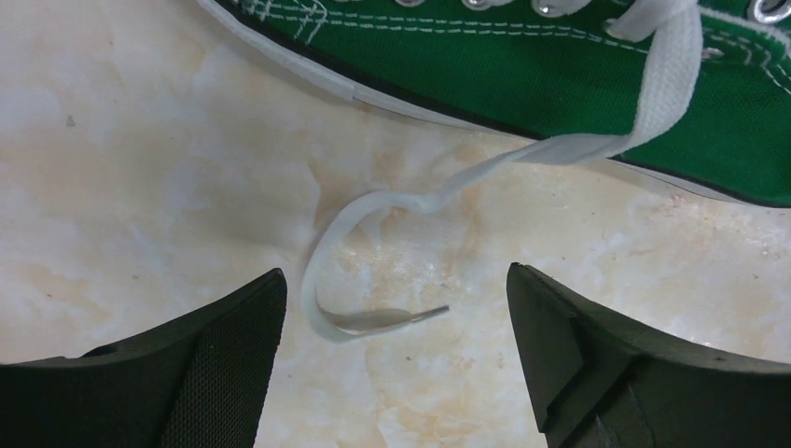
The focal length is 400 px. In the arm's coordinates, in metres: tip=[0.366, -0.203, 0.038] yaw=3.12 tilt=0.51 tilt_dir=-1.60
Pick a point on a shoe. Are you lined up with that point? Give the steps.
Shoe: at (658, 75)
Where the gripper would land: (401, 252)
Error right in the picture ≈ 0.051 m
Error up in the picture ≈ 0.070 m
Picture right, in the arm's axes = (cos(yaw), sin(yaw)) = (cos(3.12), sin(3.12)) = (-1.000, 0.022)
Picture up, in the arm's axes = (-sin(yaw), cos(yaw)) = (-0.022, -1.000)
Move = error right × picture right + error up × picture up = 0.051 × (-1.000, 0.022) + 0.070 × (-0.022, -1.000) = (-0.053, -0.069) m
Target = tip + move = (0.366, -0.203) + (-0.053, -0.069) = (0.313, -0.272) m
Distance to move = √((-0.053)² + (-0.069)²) = 0.087 m
Lined up (within 0.02 m)? 0.087 ≥ 0.02, so no
